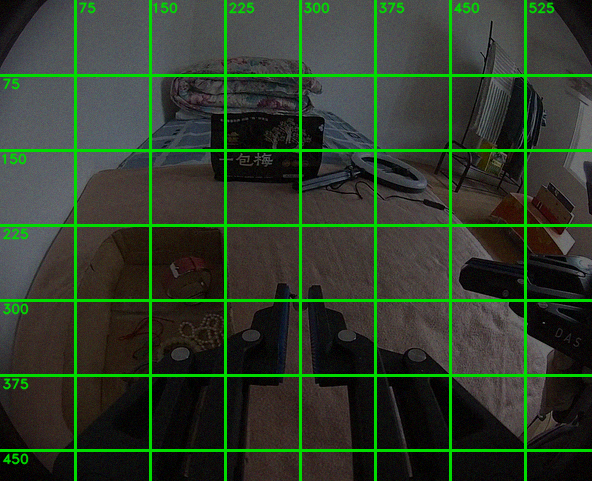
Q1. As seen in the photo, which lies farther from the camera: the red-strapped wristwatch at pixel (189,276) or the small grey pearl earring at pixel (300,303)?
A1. red-strapped wristwatch

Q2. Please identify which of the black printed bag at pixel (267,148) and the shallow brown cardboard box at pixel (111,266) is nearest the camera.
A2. shallow brown cardboard box

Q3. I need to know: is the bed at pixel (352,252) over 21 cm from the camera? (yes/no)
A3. yes

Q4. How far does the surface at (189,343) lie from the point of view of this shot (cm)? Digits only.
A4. 20.3

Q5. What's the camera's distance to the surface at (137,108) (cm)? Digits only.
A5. 59.3

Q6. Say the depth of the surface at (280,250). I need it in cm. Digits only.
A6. 34.1

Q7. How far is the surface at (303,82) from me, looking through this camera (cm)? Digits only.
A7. 91.3

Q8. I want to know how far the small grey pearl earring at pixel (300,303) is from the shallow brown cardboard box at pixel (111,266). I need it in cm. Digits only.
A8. 26.6

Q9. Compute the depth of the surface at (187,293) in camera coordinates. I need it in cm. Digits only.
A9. 22.9

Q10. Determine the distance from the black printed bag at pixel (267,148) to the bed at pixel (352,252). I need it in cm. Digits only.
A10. 26.9

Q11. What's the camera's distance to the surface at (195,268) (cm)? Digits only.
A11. 21.6

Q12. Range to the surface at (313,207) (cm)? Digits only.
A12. 44.3

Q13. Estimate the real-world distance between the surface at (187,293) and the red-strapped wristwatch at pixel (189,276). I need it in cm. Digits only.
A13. 3.0

